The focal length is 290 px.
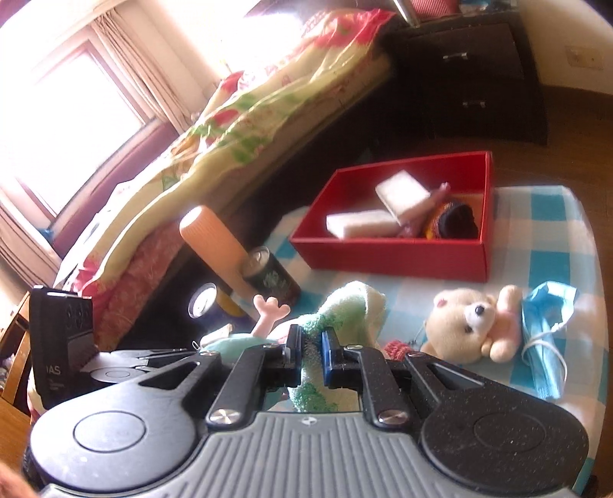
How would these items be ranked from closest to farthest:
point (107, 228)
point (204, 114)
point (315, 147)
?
1. point (107, 228)
2. point (315, 147)
3. point (204, 114)

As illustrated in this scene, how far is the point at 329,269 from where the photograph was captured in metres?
0.45

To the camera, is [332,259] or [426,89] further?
[426,89]

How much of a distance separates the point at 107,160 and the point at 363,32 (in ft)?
8.89

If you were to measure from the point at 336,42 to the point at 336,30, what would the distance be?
89 mm

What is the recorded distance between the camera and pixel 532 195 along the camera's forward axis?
31.3 cm

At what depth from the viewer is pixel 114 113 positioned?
7.078ft

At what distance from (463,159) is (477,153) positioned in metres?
0.03

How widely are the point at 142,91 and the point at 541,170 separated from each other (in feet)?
10.48

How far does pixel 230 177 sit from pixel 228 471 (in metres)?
0.66

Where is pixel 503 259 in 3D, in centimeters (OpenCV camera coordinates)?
(23.6, -0.9, 29.0)

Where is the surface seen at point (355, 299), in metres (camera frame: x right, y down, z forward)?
(0.023, 0.016, 0.138)

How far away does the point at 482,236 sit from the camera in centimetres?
25.3

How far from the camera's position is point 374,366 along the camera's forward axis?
81 millimetres

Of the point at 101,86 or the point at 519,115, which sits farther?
the point at 101,86

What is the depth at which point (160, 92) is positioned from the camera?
2.21 m

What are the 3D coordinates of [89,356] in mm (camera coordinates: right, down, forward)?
(-194, 79, 187)

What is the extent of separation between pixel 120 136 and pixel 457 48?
3.05 meters

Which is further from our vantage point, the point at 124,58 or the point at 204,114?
the point at 124,58

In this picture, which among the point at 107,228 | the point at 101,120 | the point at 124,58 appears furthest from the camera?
the point at 101,120

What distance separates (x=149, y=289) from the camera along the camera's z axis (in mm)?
564

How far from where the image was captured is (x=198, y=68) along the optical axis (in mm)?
2301

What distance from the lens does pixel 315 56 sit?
859 mm
